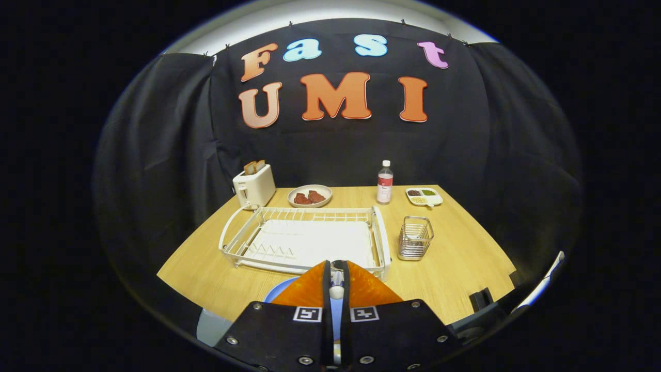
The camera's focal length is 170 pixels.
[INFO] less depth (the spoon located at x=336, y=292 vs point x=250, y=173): The spoon located at x=336, y=292.
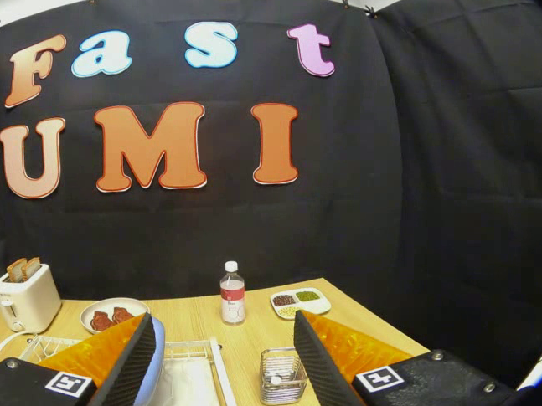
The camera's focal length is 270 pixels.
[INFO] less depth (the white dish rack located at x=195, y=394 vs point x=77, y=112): The white dish rack located at x=195, y=394.
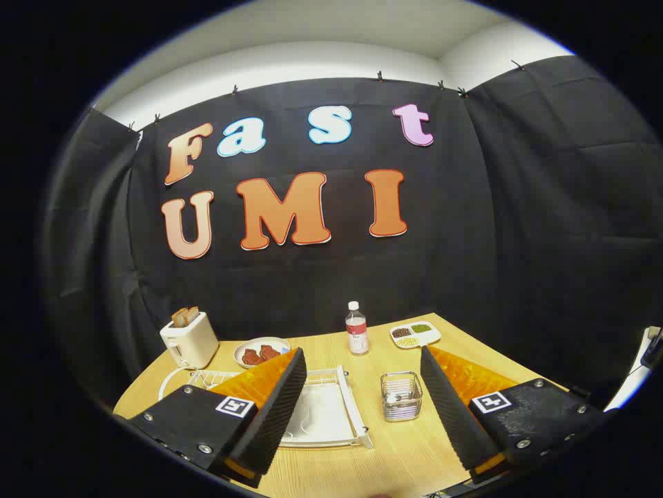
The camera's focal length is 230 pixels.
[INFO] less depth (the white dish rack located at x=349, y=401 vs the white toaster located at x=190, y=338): The white dish rack.
